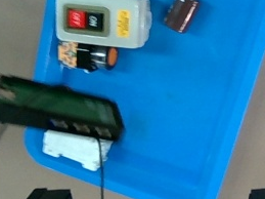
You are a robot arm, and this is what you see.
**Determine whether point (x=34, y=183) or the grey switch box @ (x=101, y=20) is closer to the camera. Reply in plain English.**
Depth-wise, of point (x=34, y=183) and the grey switch box @ (x=101, y=20), the nearer is the grey switch box @ (x=101, y=20).

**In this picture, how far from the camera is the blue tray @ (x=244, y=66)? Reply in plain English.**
Looking through the camera, the blue tray @ (x=244, y=66) is about 44.0 cm away.

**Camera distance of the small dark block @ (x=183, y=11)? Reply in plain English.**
Looking through the camera, the small dark block @ (x=183, y=11) is about 43.9 cm away.

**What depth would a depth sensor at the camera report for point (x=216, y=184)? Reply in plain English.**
The range from the camera to point (x=216, y=184) is 49.3 cm.

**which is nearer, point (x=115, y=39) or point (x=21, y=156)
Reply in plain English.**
Comparing point (x=115, y=39) with point (x=21, y=156), the nearer to the camera is point (x=115, y=39).

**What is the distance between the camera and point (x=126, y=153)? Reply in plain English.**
From the viewpoint of this photo, point (x=126, y=153) is 55.1 cm away.

